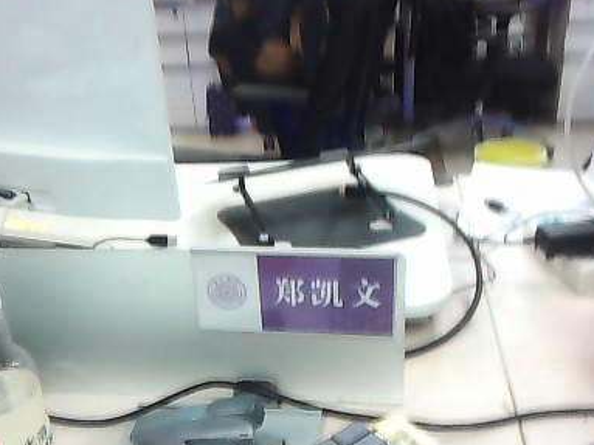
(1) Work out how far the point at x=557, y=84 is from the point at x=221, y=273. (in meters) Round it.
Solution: It's about 3.16 meters.
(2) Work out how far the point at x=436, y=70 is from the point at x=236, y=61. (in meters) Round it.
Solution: It's about 1.10 meters.
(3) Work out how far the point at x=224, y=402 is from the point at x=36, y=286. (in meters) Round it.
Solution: It's about 0.22 meters.
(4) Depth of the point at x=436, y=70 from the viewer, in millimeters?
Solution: Close to 3639 millimeters.
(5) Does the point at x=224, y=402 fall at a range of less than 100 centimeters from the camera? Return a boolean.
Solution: true
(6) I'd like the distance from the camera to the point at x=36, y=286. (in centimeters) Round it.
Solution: I'd say 66 centimeters.
